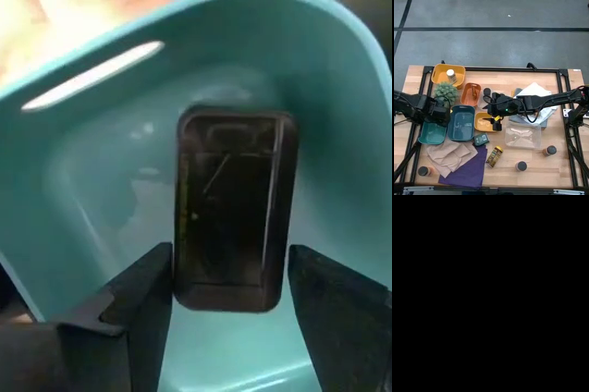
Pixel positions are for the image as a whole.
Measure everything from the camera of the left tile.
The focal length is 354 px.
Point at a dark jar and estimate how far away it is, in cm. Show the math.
Pixel: (231, 207)
Opposite edges: (229, 312), (239, 112)
Size in the image = √((239 − 229)² + (312 − 112)²) = 200 px
True size ≈ 5.6 cm
Distance = focal length × true size ÷ size in the image = 354 × 5.6 ÷ 200 = 9.9 cm
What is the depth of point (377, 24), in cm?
14.9
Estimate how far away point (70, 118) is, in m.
0.15
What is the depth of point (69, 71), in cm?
9.4
